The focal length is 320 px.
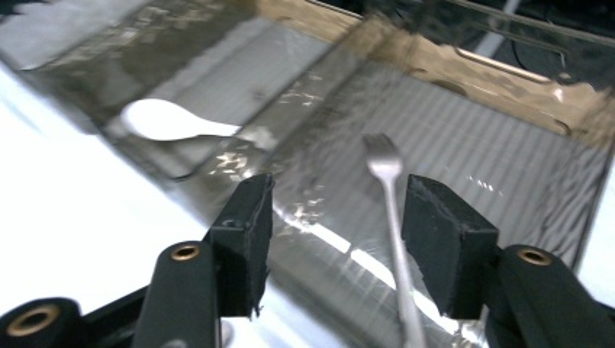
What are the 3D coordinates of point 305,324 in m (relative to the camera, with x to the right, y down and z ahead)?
(-0.001, 0.095, 0.198)

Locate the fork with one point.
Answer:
[395,239]

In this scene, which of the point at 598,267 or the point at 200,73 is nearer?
the point at 598,267

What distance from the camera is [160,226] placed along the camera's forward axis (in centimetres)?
24.3

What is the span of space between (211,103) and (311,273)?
19.5 cm

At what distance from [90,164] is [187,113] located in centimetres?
9.8

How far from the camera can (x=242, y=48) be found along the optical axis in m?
0.360

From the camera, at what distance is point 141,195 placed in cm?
26.0

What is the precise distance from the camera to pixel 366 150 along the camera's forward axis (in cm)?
26.6

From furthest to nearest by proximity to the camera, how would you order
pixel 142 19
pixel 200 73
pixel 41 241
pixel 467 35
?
pixel 200 73, pixel 142 19, pixel 467 35, pixel 41 241

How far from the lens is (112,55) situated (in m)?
0.282

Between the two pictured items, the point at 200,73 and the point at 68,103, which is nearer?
the point at 68,103

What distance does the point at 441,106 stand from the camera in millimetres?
291

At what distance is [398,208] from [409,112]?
101mm

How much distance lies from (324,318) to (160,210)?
0.151 meters

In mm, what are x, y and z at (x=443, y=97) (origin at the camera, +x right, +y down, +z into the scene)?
(129, -72, 297)

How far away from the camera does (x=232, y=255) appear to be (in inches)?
2.74

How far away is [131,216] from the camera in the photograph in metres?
0.250
